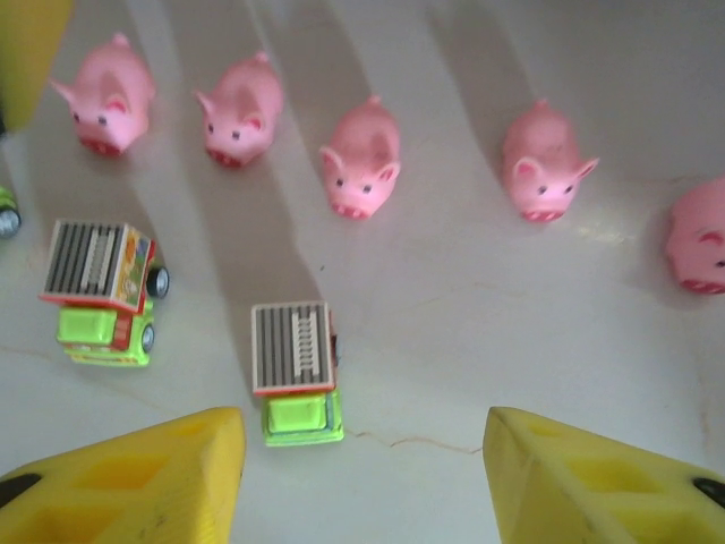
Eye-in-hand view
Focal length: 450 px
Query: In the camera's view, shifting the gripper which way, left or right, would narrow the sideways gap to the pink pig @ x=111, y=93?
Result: Left.
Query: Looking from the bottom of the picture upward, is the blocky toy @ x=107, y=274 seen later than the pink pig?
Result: No.
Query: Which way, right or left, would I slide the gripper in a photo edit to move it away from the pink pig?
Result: Right.
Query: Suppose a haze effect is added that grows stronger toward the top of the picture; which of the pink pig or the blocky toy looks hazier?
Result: The pink pig.
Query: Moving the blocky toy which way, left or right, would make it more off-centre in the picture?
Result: Left.
